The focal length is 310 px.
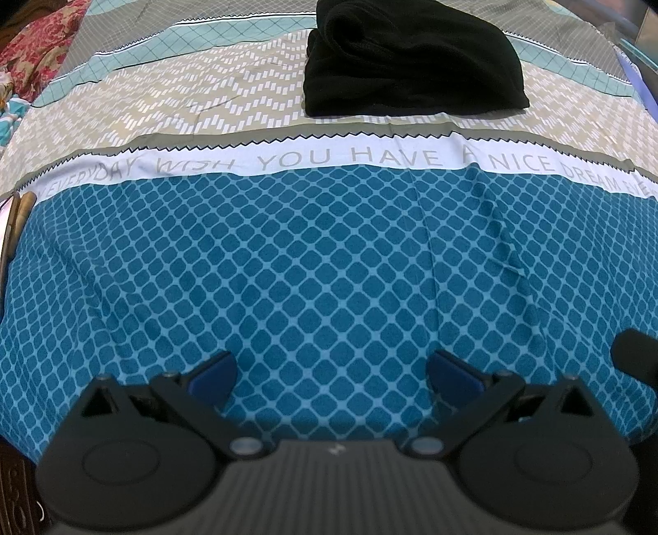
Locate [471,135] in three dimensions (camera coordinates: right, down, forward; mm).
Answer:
(112, -122, 218)

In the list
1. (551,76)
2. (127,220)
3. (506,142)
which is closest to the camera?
(127,220)

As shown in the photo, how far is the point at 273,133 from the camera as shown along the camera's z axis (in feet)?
0.72

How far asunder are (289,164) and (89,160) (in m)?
0.20

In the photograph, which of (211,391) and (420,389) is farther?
(420,389)

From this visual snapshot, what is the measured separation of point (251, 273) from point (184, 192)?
8.7 cm

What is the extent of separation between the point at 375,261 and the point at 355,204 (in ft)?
0.13

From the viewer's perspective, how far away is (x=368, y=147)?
0.21 metres

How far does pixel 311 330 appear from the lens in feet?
0.47

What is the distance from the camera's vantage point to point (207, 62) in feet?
1.01

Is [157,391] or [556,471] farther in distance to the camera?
[157,391]

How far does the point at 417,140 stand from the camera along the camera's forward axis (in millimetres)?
214

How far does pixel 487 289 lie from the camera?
0.15 m

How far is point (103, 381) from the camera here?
74 millimetres

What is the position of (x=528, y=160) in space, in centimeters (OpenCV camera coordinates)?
(15.6, -9.8, 20.1)

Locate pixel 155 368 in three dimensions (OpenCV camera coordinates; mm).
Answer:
(-90, 43, 129)

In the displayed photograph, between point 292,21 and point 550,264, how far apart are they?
495 millimetres

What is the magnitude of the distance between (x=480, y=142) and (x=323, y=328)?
195 mm

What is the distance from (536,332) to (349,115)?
0.710 ft

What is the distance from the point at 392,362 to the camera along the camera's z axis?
0.14 meters

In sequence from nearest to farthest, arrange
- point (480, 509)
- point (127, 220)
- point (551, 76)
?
point (480, 509) → point (127, 220) → point (551, 76)

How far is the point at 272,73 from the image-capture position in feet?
0.90

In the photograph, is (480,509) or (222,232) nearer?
(480,509)
